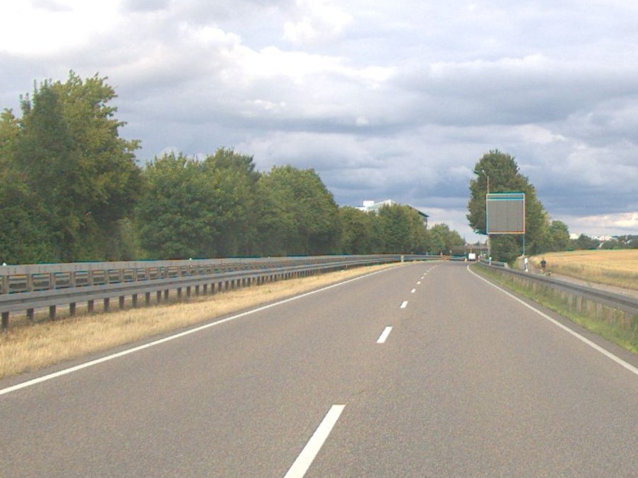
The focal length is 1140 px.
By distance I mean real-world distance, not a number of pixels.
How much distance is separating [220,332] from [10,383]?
8486mm

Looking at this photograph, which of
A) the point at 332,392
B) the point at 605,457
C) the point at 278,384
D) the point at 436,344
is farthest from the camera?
the point at 436,344

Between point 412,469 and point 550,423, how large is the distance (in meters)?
2.40

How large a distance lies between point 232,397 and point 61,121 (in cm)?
4999

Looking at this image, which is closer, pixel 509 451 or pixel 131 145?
pixel 509 451

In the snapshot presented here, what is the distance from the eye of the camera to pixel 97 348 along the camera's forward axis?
17.6 m

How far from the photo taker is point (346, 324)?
24258 mm

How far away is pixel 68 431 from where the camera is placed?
9.94m

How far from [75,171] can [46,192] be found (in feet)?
6.27

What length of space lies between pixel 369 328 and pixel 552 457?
1464 centimetres

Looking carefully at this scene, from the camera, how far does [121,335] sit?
20.0m

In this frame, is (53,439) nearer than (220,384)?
Yes

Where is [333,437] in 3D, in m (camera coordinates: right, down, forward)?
(0.12, 1.57, 9.55)

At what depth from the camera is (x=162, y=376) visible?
14.2m

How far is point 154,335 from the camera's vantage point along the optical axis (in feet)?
66.9

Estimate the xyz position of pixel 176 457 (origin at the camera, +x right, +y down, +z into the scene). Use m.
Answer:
(-1.05, 1.55, 8.67)

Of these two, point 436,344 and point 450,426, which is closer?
point 450,426

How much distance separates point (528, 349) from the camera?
59.7 feet

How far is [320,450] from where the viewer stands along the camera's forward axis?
8862 mm

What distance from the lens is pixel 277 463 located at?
836cm

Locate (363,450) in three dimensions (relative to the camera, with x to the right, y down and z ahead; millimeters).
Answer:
(346, 1575, 8922)

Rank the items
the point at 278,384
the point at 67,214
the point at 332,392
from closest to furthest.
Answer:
the point at 332,392 < the point at 278,384 < the point at 67,214

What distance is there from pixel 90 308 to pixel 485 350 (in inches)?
509
